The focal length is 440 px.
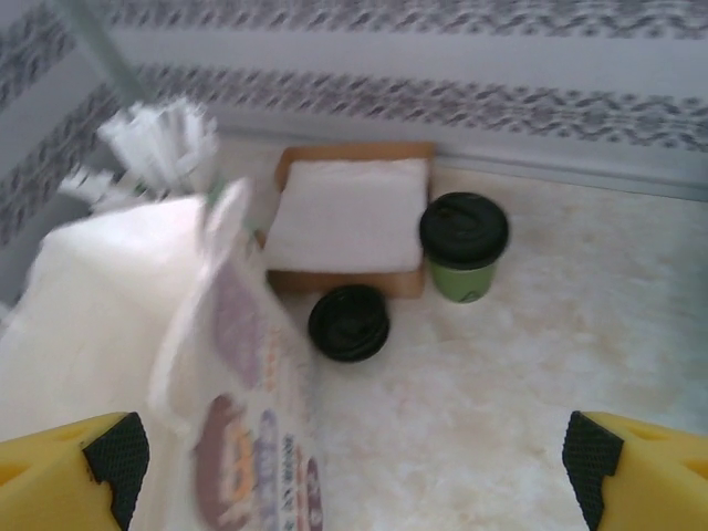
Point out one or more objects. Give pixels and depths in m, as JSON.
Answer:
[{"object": "takeout coffee", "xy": [464, 260], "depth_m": 0.400}]

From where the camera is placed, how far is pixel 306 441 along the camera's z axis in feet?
1.27

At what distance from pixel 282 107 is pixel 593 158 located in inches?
18.34

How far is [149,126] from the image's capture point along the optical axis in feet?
1.47

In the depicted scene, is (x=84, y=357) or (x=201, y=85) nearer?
(x=84, y=357)

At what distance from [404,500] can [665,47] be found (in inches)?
20.33

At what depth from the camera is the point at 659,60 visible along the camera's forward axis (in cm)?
44.7

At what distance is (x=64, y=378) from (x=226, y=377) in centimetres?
11.0

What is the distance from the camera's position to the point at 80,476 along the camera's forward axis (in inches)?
2.87

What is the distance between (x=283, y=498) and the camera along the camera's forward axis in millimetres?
310

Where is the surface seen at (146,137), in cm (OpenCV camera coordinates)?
(-22.1, -14.1, 45.9)

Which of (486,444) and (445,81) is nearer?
(486,444)

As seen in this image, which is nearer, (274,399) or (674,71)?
(274,399)

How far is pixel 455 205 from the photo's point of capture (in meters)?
0.42

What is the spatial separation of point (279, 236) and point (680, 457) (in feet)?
1.72

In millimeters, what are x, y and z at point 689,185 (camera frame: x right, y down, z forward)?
(414, -105, 531)

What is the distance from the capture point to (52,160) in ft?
2.28

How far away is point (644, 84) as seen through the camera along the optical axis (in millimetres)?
472
